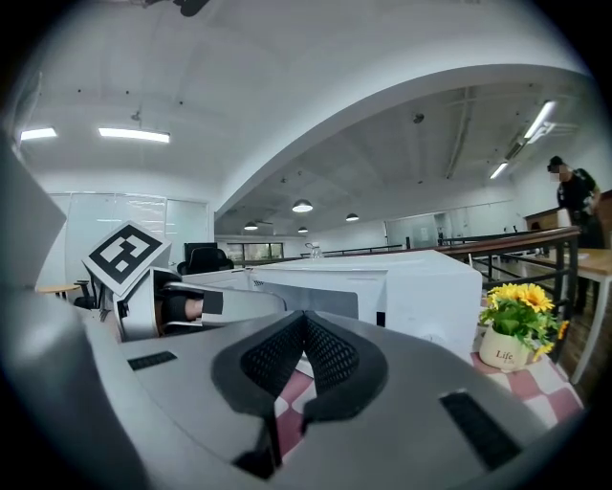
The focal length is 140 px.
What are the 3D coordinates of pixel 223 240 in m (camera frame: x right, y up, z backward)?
(-3.035, 0.118, -4.790)

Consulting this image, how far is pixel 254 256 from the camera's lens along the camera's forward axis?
519.2 cm

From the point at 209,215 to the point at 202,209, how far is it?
22.7 centimetres

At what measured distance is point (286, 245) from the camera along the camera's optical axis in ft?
18.305

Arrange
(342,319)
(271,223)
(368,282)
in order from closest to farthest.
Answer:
1. (342,319)
2. (368,282)
3. (271,223)

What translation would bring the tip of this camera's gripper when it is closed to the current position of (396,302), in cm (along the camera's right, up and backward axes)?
(10.0, -0.9, -2.5)

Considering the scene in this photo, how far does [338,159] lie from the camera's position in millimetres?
2918

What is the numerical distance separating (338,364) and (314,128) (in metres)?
1.511

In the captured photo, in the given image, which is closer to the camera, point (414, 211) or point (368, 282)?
point (368, 282)

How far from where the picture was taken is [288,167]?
303.4cm

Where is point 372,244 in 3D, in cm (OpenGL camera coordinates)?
(226.8, -1.9, -479.2)

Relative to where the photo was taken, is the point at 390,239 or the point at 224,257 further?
the point at 390,239

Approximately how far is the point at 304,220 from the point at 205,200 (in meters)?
3.712

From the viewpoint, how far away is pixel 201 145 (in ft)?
6.928

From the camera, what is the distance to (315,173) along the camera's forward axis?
339.6 cm

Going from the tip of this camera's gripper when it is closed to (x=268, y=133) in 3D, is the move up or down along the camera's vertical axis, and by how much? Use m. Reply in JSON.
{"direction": "up", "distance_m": 1.471}

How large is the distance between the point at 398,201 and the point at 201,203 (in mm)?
5480

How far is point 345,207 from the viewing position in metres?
5.136

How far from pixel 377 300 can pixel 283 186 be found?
405.4cm

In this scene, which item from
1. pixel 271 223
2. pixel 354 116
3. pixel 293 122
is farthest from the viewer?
pixel 271 223

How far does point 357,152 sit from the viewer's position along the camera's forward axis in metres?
2.697

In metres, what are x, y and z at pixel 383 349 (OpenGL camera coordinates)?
(0.037, -0.051, -0.055)

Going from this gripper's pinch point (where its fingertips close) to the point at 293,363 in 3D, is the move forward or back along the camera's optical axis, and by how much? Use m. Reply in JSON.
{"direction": "back", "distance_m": 0.019}

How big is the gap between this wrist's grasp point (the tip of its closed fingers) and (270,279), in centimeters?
22.5

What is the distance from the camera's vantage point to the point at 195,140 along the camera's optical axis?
193.9cm

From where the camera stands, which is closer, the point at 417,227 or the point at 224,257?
the point at 224,257

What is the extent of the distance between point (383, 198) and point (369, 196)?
0.492 meters
